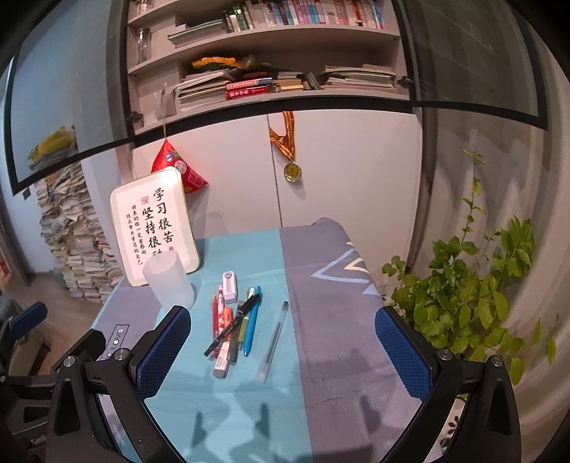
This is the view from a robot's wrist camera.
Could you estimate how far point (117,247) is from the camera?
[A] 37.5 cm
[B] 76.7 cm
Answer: B
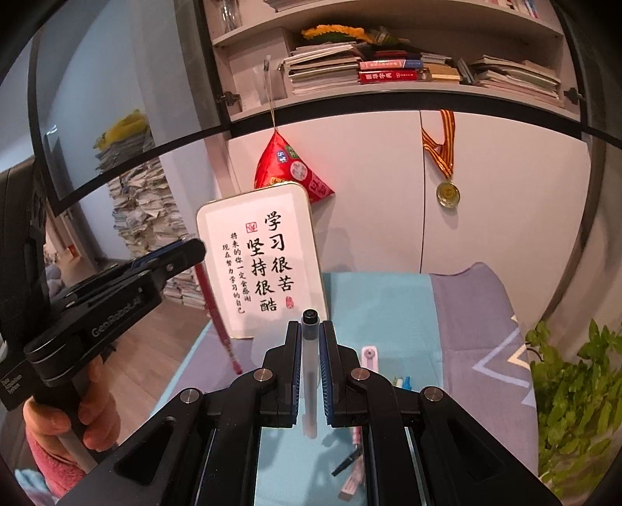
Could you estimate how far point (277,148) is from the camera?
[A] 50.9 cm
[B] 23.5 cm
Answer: A
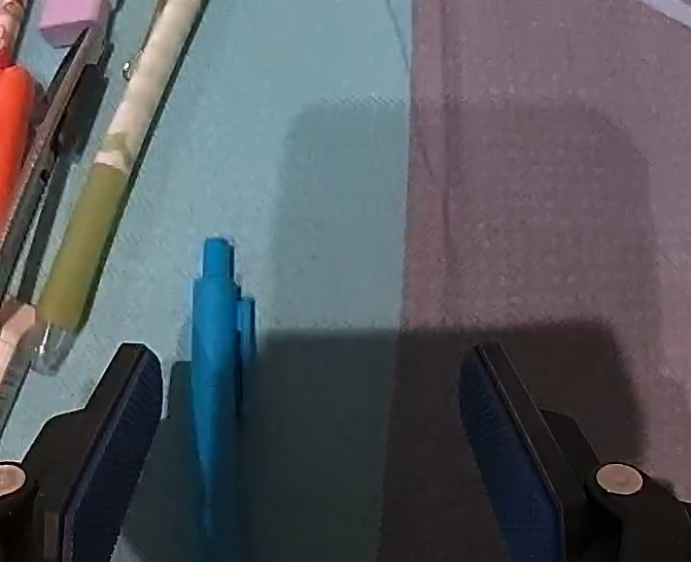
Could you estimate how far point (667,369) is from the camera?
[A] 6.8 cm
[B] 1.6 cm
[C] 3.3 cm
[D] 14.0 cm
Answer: D
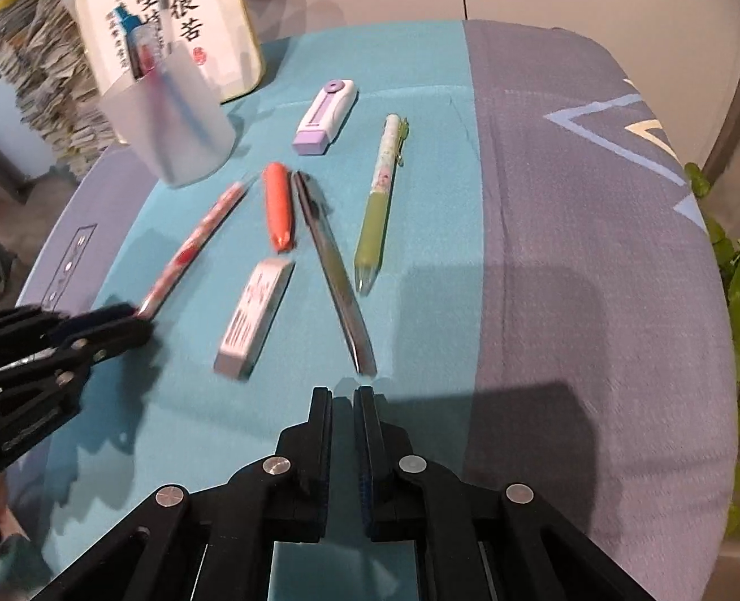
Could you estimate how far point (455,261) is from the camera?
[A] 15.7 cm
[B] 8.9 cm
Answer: A
